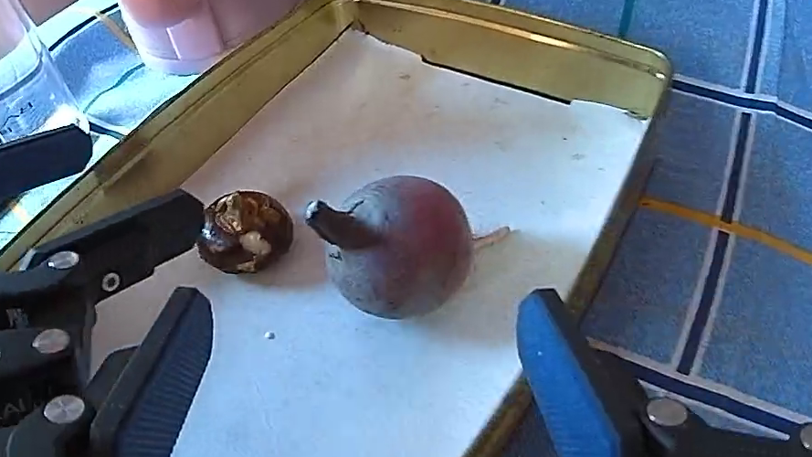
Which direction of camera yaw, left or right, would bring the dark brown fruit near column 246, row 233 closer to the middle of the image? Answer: left
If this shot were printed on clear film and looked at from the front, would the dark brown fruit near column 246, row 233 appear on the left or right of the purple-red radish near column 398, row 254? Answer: left
